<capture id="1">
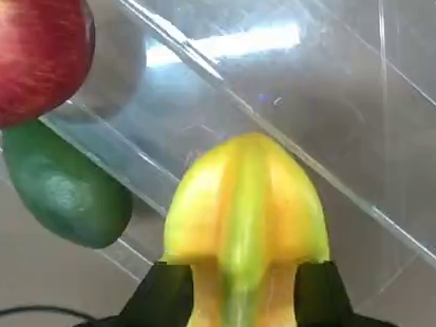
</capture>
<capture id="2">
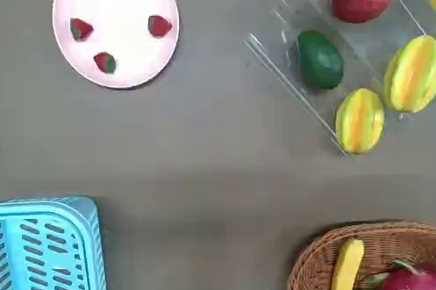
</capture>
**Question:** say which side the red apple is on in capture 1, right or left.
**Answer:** left

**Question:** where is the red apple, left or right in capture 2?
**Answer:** right

